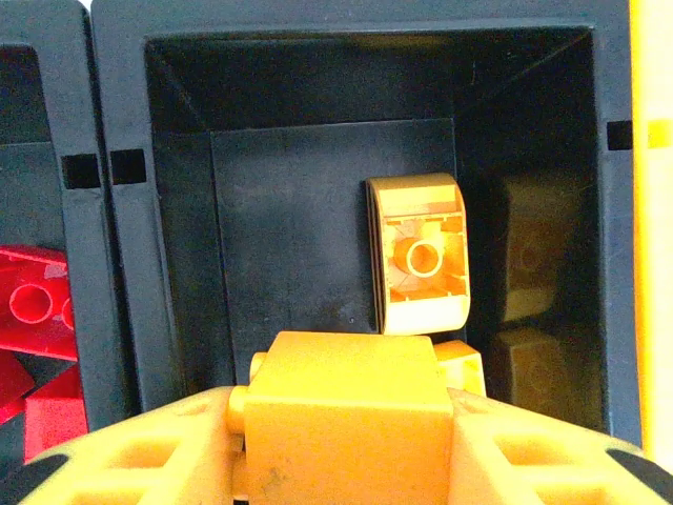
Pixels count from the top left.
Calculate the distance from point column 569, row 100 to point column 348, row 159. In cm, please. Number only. 8.0
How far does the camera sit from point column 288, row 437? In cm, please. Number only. 7.2
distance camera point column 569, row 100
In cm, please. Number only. 10.4
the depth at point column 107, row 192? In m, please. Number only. 0.085
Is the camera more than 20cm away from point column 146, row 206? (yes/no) no
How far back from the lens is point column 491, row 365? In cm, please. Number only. 15.5
